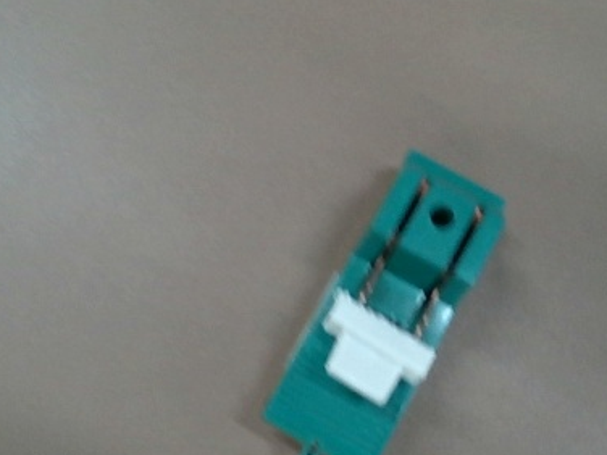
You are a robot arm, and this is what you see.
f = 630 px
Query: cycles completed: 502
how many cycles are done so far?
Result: 502 cycles are done.
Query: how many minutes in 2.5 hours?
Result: 150 minutes
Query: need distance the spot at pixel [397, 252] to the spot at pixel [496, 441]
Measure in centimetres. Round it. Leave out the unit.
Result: 9
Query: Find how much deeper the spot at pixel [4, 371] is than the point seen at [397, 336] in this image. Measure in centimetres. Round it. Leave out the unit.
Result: 3
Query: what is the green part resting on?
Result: It's resting on a plain brownish-grey surface.
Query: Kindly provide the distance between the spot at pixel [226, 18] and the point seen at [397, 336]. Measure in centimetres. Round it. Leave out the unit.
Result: 17
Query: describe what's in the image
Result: A teal-green plastic part with a white piece fitted across it and two thin coppery strips or springs lies on a plain brownish-grey surface.
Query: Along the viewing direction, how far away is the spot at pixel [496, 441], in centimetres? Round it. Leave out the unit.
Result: 25
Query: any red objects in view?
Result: No, nothing red.
